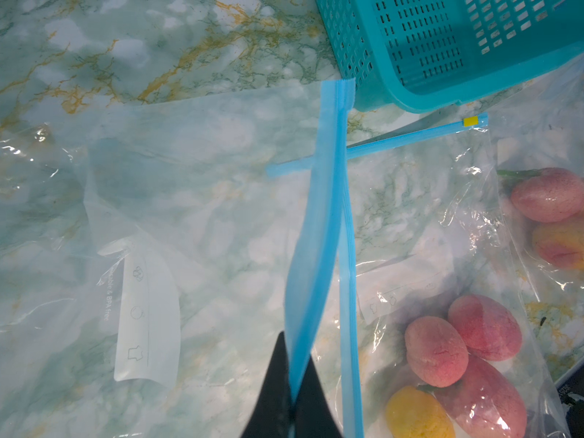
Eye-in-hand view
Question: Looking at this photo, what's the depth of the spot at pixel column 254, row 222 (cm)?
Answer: 25.9 cm

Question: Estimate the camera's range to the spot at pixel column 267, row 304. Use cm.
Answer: 26.4 cm

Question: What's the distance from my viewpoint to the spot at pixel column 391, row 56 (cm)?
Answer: 29.4 cm

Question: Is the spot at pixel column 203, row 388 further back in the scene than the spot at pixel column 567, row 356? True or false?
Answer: false

